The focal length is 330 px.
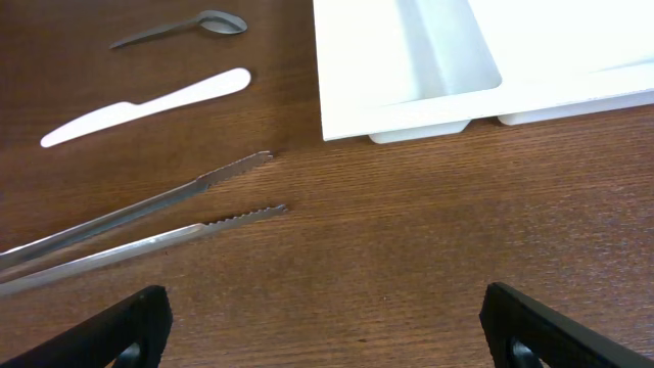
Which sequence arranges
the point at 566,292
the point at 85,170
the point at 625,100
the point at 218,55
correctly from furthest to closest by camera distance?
the point at 218,55
the point at 85,170
the point at 625,100
the point at 566,292

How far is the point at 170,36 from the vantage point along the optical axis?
0.985 ft

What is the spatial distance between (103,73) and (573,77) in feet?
1.15

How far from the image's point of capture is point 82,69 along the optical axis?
0.988 feet

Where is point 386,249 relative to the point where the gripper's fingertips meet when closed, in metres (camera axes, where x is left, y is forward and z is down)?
(-0.033, 0.085, 0.001)

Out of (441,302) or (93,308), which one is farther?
(93,308)

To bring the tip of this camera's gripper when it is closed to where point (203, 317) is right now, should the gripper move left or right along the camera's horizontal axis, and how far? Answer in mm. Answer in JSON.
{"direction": "left", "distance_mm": 67}

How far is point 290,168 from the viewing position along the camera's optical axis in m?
0.21

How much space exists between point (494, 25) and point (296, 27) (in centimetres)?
15.4

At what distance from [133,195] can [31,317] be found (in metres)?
0.09

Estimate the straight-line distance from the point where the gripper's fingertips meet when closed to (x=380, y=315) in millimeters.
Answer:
82

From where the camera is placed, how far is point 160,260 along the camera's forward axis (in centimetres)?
19.9

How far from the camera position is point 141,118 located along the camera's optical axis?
0.844 feet

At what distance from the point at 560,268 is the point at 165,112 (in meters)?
0.28

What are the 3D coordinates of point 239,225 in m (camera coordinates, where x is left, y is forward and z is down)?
(0.054, 0.201, 0.024)

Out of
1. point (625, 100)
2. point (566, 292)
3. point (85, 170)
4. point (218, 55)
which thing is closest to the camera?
point (566, 292)

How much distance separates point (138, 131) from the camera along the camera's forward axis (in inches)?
9.90

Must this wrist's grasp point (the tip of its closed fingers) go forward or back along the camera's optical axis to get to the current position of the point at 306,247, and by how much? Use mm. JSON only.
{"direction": "forward", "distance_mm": 92}

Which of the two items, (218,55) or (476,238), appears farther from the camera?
(218,55)

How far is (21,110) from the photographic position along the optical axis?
287 mm

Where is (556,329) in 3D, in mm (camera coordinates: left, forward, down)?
(-46, 66, 29)

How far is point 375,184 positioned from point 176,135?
15.1cm

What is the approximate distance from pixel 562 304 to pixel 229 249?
174 millimetres

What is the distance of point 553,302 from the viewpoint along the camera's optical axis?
0.16m

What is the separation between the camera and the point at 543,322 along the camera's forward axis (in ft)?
0.23

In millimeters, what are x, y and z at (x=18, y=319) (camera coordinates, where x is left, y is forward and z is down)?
(185, 197, 80)
